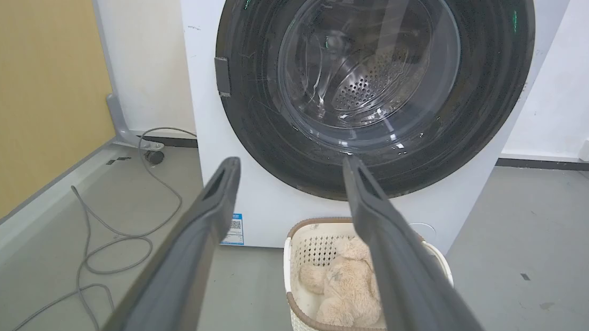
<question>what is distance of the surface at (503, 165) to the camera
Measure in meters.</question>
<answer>1.103 m</answer>
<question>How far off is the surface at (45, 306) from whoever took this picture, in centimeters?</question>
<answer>55.8 cm</answer>
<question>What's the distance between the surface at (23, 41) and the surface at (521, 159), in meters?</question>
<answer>1.791 m</answer>
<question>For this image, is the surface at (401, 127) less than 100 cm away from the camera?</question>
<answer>yes</answer>
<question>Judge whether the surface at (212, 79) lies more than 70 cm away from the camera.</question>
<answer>no</answer>
